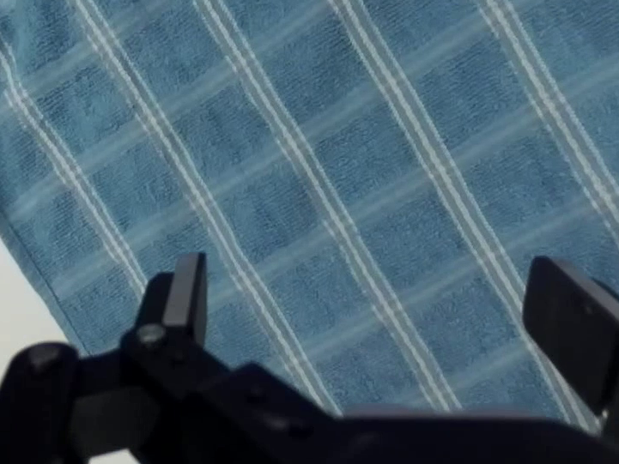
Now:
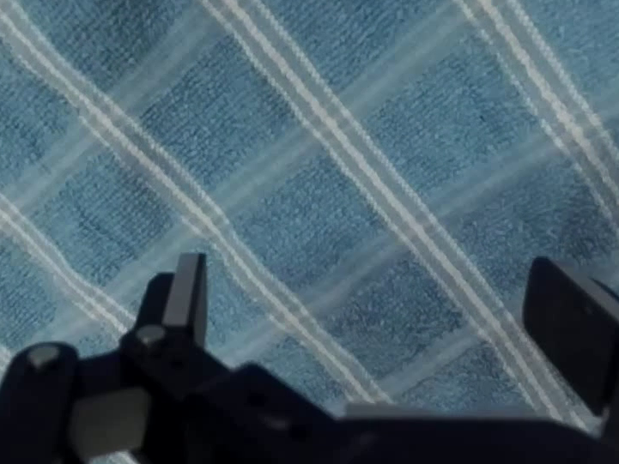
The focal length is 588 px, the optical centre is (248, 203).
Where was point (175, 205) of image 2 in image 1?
[322, 211]
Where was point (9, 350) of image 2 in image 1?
hidden
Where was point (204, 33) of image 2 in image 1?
[370, 98]
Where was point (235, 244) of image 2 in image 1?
[358, 246]
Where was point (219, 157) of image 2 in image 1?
[359, 182]
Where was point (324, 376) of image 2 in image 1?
[404, 366]
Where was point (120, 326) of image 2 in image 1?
[258, 299]
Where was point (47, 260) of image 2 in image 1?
[220, 238]
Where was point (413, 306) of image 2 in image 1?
[480, 315]
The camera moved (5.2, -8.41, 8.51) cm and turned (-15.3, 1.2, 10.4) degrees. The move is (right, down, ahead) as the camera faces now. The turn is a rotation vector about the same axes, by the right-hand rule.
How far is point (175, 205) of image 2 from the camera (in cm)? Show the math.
Same point in image 1: (322, 211)
Lens distortion: small
Corrected for the turn = (322, 211) rotated by (15.3, -1.2, -10.4) degrees = (298, 39)
Parallax in y = 39 − 205 = -166 px
Pixels from centre = 39 − 203 = -164 px
Depth = (focal length × move down − pixels from centre × move ahead) ÷ parallax = (588 × (-8.41) − (-164) × 8.51) ÷ (-166) = (-4945.08 − (-1395.64)) ÷ (-166) = -3549.44 ÷ (-166) = 21.4 cm
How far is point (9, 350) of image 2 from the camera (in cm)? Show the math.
Same point in image 1: hidden, so can't triangulate
Estimated depth ≈ 24.9 cm
